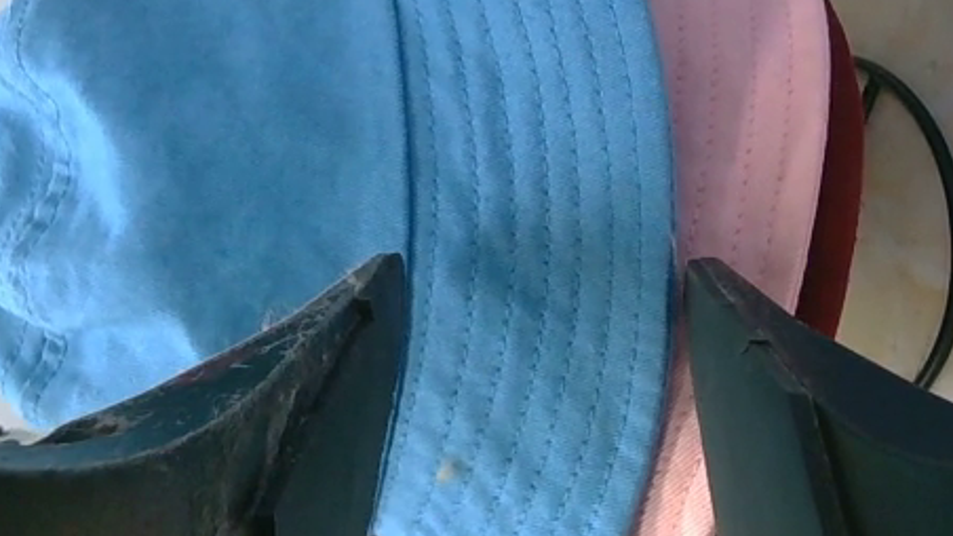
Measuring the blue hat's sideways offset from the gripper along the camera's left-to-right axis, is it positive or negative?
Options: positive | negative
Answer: negative
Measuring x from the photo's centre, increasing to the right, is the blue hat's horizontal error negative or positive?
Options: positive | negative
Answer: negative
